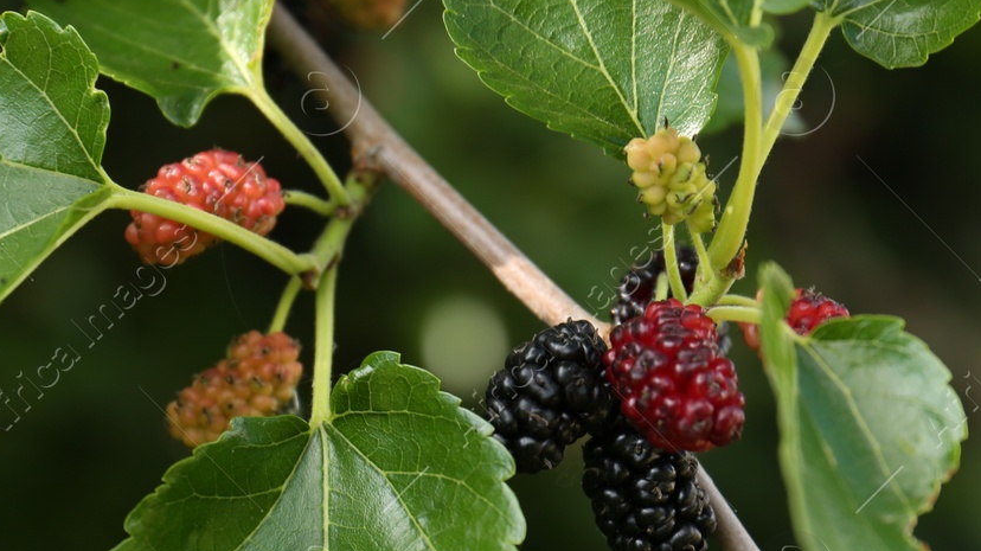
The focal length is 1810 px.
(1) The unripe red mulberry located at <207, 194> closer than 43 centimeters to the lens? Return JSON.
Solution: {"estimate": true}
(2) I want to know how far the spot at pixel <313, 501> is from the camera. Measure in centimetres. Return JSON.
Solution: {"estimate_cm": 21.6}
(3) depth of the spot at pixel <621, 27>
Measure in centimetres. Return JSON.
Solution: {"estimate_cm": 22.6}
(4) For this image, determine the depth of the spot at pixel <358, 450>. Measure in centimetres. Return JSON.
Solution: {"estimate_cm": 21.8}
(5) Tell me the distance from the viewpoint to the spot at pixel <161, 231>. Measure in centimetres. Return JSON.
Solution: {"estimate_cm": 22.0}
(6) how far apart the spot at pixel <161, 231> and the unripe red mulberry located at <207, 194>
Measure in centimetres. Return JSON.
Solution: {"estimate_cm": 0.9}
